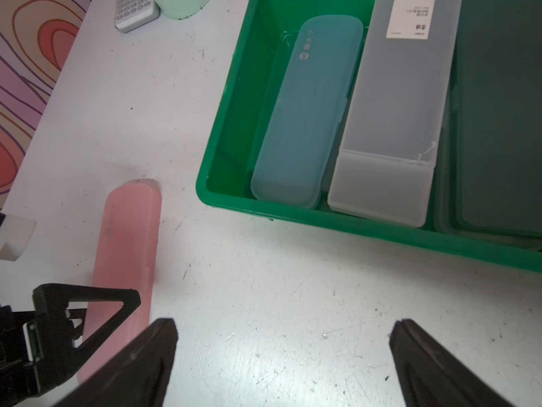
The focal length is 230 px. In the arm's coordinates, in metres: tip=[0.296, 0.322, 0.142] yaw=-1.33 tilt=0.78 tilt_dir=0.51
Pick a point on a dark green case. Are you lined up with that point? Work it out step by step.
Dark green case: pixel (521, 191)
Going straight down, the gripper lands at: (327, 300)
Error right in the picture ~ 0.142 m
Error up in the picture ~ 0.075 m
Picture right, in the arm's axes = (cos(yaw), sin(yaw)) = (cos(-1.33), sin(-1.33)) = (0.238, -0.971)
Picture up, in the arm's axes = (-sin(yaw), cos(yaw)) = (0.971, 0.238)
Move = error right * picture right + error up * picture up = 0.142 * (0.238, -0.971) + 0.075 * (0.971, 0.238) = (0.107, -0.120) m
Target = tip + move = (0.296, 0.322) + (0.107, -0.120) = (0.403, 0.202) m
Length of the move = sqrt(0.107**2 + (-0.120)**2) = 0.161 m
Lined up (within 0.02 m)? 0.161 >= 0.02, so no
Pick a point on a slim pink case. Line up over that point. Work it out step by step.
Slim pink case: pixel (126, 252)
Going straight down, the gripper lands at: (327, 300)
Error right in the picture ~ -0.237 m
Error up in the picture ~ 0.043 m
Picture right, in the arm's axes = (cos(yaw), sin(yaw)) = (cos(-1.33), sin(-1.33)) = (0.238, -0.971)
Picture up, in the arm's axes = (-sin(yaw), cos(yaw)) = (0.971, 0.238)
Move = error right * picture right + error up * picture up = -0.237 * (0.238, -0.971) + 0.043 * (0.971, 0.238) = (-0.015, 0.240) m
Target = tip + move = (0.296, 0.322) + (-0.015, 0.240) = (0.281, 0.562) m
Length of the move = sqrt((-0.015)**2 + 0.240**2) = 0.240 m
Already lined up (within 0.02 m)? 0.240 >= 0.02, so no
